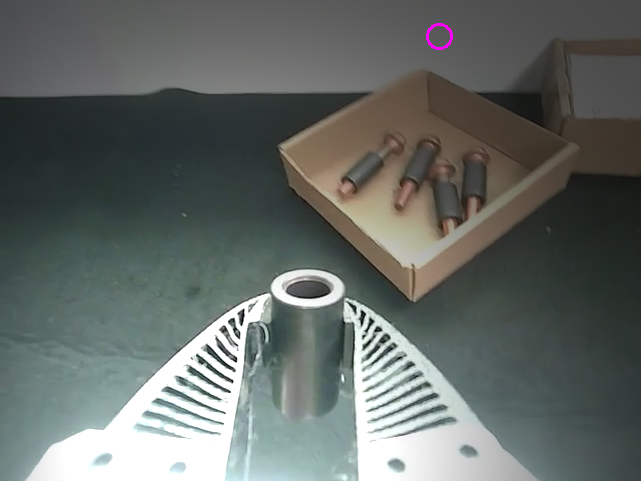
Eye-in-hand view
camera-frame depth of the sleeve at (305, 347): 11.9 centimeters
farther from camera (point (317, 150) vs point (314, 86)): Point (314, 86)
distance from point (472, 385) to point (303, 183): 18.0 centimeters
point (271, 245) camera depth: 34.5 centimeters
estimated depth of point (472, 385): 26.2 centimeters
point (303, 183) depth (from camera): 34.4 centimeters
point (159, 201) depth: 39.9 centimeters
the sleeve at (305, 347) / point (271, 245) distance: 22.9 centimeters
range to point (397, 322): 29.0 centimeters
